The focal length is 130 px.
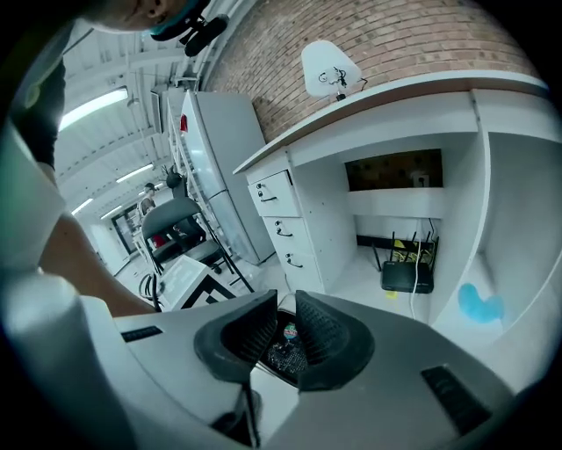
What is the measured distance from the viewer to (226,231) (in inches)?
49.04

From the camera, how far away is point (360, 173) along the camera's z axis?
2.428 ft

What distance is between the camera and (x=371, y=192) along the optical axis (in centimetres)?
63.1

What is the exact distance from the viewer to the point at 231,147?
871 millimetres

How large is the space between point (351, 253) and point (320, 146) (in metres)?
0.739

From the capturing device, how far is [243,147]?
3.083 ft

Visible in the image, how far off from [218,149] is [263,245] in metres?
0.834

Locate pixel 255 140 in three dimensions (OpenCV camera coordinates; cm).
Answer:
(-24.1, -72.5, 100.0)

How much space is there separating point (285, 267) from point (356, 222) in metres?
0.570

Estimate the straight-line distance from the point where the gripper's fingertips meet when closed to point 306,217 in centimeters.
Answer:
41.9

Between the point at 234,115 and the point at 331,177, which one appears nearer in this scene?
the point at 331,177

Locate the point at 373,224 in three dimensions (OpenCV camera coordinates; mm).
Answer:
(591, -7, 772)

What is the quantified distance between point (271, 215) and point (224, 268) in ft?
3.155

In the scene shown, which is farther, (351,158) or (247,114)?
(247,114)

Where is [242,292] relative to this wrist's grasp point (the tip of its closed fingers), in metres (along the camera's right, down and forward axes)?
(-0.285, 0.426, 0.765)

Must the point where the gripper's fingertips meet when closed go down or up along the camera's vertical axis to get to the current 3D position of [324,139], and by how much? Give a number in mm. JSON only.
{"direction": "up", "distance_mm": 287}

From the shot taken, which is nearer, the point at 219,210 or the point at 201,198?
the point at 219,210

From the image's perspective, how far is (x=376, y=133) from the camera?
22.3 cm

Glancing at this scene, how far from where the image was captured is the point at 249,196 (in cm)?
101.4

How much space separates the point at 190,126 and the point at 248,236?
994 millimetres

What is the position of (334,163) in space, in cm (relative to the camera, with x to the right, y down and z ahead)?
(26.1, -31.8, 62.3)

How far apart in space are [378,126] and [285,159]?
0.298 meters

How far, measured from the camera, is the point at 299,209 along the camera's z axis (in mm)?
497

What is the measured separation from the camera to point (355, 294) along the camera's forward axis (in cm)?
58.9

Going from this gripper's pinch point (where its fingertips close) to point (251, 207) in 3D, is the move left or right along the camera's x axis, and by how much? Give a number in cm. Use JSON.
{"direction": "left", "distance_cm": 24.7}

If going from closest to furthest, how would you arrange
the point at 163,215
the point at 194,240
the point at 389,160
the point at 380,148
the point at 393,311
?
the point at 393,311 → the point at 380,148 → the point at 389,160 → the point at 163,215 → the point at 194,240

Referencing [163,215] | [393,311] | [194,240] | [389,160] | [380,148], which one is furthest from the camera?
[194,240]
